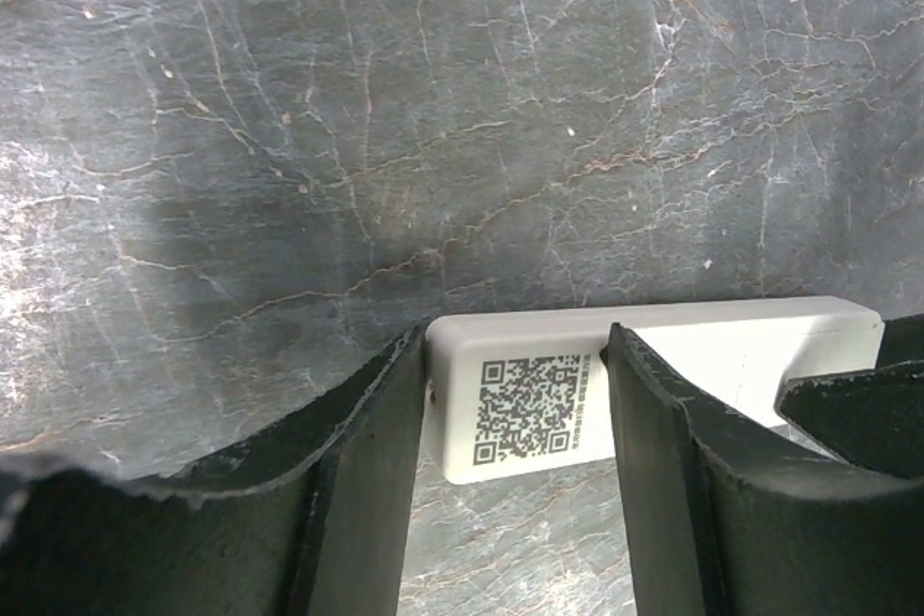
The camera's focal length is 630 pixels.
I need to know whether the white remote control at [518, 404] is less than 30 millimetres from the hand's fingertips. (Y/N)
Y

